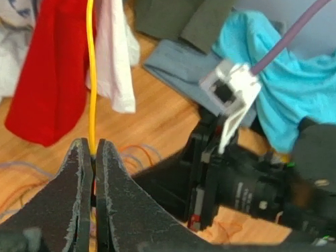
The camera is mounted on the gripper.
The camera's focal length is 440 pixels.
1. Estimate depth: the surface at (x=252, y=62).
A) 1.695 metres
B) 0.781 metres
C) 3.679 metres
B
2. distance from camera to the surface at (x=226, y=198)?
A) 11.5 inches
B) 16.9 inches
B
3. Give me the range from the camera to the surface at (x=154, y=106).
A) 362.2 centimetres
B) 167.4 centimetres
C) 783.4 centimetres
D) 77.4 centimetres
D
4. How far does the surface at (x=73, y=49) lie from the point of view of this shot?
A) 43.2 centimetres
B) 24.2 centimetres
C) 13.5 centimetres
A
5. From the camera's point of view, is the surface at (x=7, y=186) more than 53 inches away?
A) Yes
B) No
B
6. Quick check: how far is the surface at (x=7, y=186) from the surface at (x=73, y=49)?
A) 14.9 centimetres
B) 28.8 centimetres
B
